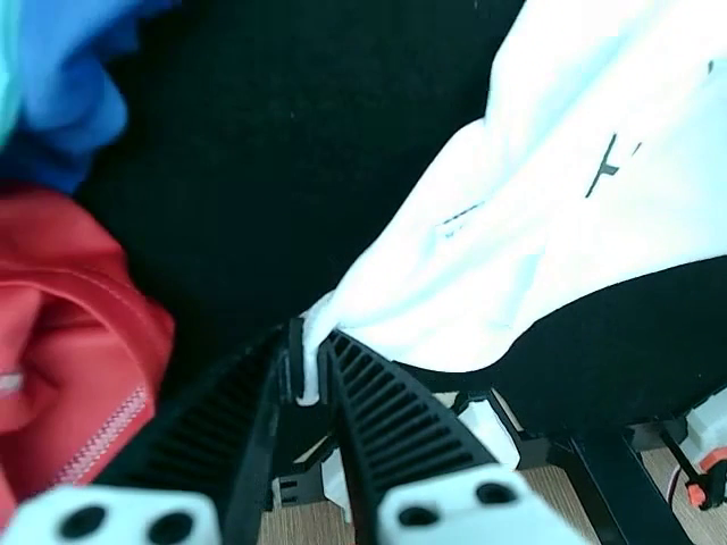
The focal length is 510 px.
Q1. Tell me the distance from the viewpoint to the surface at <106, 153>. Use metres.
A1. 0.151 m.

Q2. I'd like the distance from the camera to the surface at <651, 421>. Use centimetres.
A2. 33.4 cm.

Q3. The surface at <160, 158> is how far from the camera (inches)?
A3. 6.2 in.

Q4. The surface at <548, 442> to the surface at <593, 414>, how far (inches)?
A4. 1.3 in.

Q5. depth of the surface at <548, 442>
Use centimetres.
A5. 31.8 cm.

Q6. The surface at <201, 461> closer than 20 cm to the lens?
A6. Yes.

